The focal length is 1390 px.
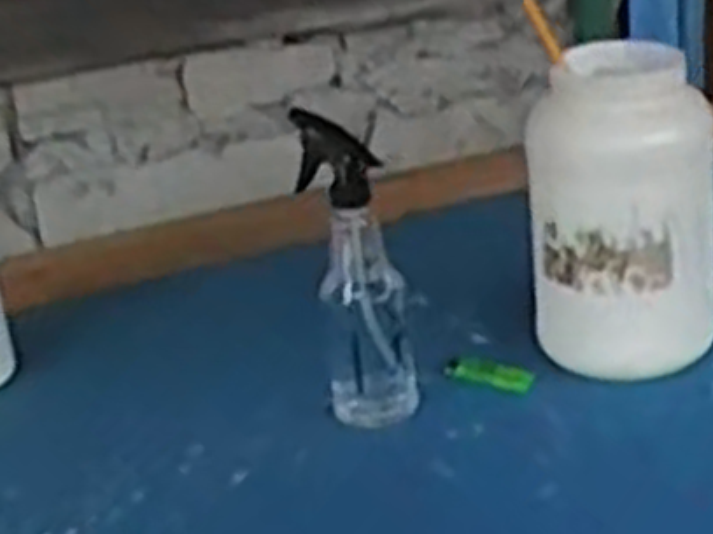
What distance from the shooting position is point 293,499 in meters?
1.02

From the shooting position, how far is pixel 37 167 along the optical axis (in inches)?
65.82

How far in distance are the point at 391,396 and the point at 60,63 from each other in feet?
2.35

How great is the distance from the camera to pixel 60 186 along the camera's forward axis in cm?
165.5

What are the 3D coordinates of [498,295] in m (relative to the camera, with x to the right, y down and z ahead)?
(0.142, 0.028, 1.393)

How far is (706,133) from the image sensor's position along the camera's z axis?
3.543 feet

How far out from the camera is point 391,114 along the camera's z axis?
176.3 cm

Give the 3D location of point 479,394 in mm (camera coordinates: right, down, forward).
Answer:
(100, 105, 1137)

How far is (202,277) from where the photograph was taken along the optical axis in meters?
1.35

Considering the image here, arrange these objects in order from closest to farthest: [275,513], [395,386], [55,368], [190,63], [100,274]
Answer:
[275,513] → [395,386] → [55,368] → [100,274] → [190,63]

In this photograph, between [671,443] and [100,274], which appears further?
[100,274]

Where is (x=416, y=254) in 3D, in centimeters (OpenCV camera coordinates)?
(6.0, -1.2, 140.7)

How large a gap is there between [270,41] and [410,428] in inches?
27.89

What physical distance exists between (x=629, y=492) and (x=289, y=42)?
2.829 ft

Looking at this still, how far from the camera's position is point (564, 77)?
3.597ft

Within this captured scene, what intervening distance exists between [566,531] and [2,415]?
499 millimetres

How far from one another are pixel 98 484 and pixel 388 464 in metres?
0.22

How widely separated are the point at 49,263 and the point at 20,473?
462 millimetres

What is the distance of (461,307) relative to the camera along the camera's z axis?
52.55 inches

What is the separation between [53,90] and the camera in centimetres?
164.0

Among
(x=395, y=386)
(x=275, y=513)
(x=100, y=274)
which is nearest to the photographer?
(x=275, y=513)

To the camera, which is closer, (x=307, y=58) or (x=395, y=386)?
(x=395, y=386)
